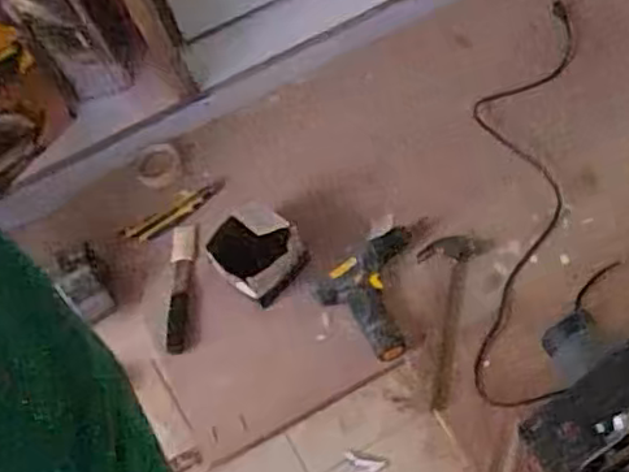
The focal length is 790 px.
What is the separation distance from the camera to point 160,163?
5.217 ft

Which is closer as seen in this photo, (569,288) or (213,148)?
(569,288)

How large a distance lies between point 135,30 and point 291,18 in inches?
10.55

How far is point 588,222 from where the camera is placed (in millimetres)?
1285

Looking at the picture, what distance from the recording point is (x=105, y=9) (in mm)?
1471

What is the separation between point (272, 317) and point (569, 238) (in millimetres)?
510

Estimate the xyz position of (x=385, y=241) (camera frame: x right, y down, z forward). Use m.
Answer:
(0.119, 0.010, 1.317)

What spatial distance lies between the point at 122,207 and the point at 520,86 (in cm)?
79.9

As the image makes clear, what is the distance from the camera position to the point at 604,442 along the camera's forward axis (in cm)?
98.9

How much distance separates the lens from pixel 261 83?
1526 millimetres

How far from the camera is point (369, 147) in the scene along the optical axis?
4.910 feet

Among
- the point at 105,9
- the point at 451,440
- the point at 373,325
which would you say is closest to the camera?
the point at 451,440

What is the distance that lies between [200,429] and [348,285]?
1.068 ft

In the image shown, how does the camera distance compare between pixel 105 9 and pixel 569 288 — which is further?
pixel 105 9

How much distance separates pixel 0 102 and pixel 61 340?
49.70 inches

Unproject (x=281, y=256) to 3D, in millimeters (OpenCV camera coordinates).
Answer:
(-50, 37, 1334)

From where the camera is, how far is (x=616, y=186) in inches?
50.66

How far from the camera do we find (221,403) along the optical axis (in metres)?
1.282

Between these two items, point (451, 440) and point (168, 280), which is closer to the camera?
point (451, 440)

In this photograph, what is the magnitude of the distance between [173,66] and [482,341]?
0.736 m

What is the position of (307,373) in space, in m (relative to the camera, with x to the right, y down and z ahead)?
(-0.010, 0.223, 1.285)

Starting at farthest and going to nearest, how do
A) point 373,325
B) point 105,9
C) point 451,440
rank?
point 105,9, point 373,325, point 451,440

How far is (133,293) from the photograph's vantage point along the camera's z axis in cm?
138.5
